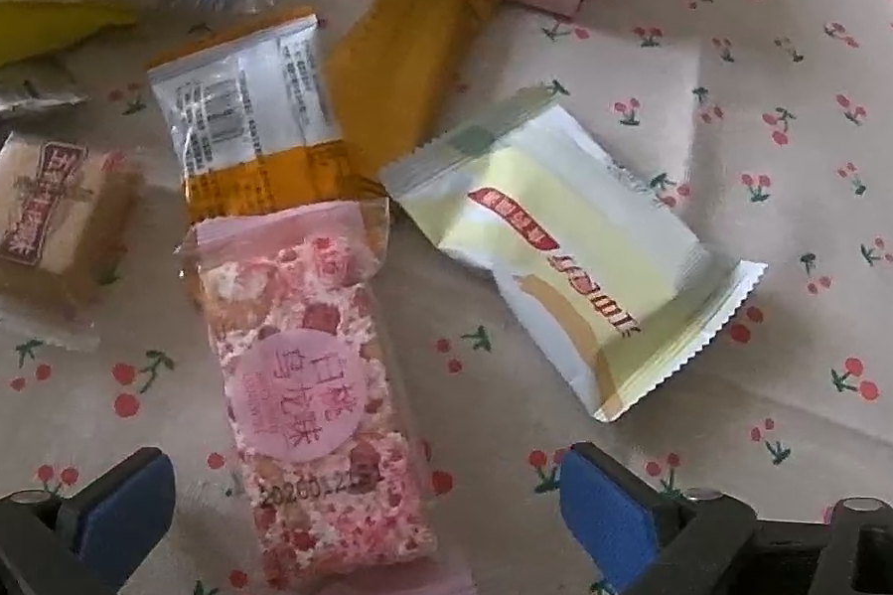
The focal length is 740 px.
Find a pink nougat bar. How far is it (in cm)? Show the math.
Location: (321, 377)
Edge pixels: (229, 409), (387, 374)
Span in the image = sqrt((387 - 229)^2 + (409 - 374)^2) = 162 px
Actual span: about 3.2 cm
Distance from the camera = focal length * actual span / span in the image = 740 * 3.2 / 162 = 14.6 cm
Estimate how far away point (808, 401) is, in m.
0.173
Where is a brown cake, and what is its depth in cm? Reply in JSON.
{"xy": [52, 211], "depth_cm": 16.8}
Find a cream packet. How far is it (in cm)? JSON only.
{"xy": [568, 248], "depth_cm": 17.9}
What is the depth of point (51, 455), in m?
0.160
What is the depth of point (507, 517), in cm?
15.9
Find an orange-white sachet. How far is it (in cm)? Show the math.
Location: (261, 119)
Edge pixels: (174, 151), (329, 103)
Span in the image = sqrt((329 - 174)^2 + (151 - 103)^2) = 162 px
Actual span: about 4.2 cm
Distance from the camera = focal length * actual span / span in the image = 740 * 4.2 / 162 = 19.2 cm
